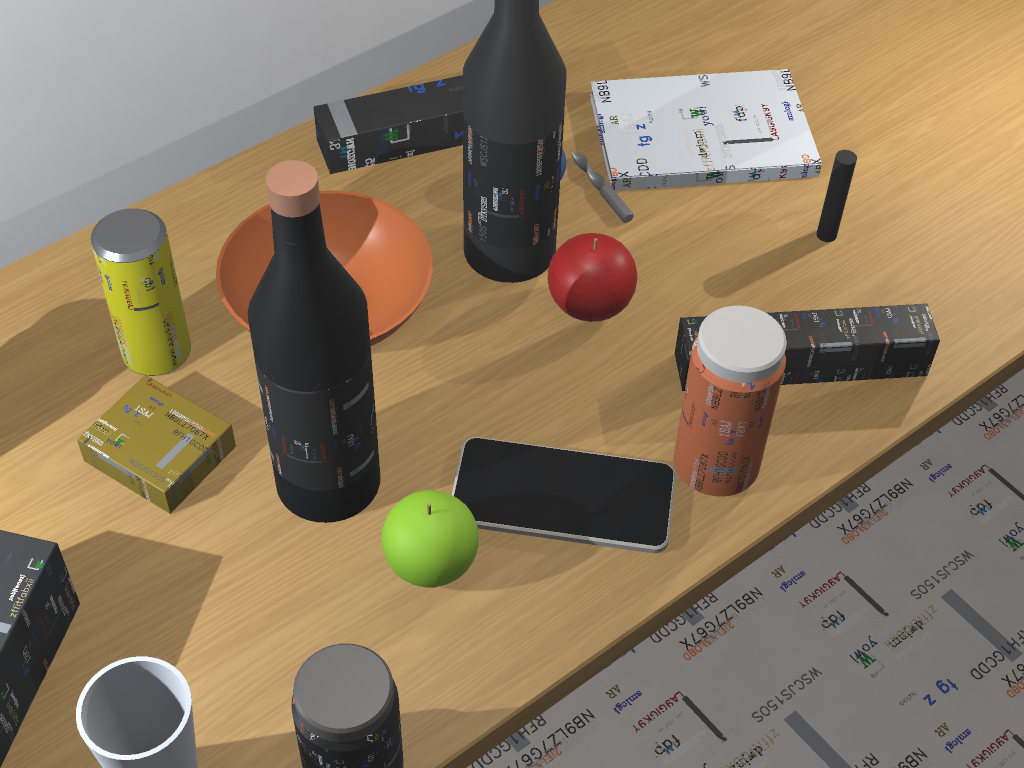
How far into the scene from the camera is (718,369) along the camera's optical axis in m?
1.030

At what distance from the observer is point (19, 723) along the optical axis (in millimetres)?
1008

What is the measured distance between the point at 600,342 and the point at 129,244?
0.367m

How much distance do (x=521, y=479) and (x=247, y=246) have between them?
0.980 feet

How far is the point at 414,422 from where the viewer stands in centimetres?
117.3

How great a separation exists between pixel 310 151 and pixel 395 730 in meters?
0.598

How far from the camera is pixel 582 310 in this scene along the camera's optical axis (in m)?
1.206

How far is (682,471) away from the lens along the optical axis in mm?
1132

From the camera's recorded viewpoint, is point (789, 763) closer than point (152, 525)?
No

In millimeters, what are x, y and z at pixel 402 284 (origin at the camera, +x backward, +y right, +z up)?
(-1239, -87, 79)

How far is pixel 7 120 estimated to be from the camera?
4.693ft

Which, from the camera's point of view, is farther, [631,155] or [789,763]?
[789,763]

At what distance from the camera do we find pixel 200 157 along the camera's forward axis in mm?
1618

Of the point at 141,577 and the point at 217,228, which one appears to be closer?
the point at 141,577

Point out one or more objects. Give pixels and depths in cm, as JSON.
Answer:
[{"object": "cylinder", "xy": [836, 195], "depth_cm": 125.9}, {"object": "box", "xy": [157, 443], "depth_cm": 112.1}]

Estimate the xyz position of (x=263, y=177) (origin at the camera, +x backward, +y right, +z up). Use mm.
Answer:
(-1334, -212, 176)

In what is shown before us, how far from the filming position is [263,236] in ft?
4.094

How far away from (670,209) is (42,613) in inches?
24.11
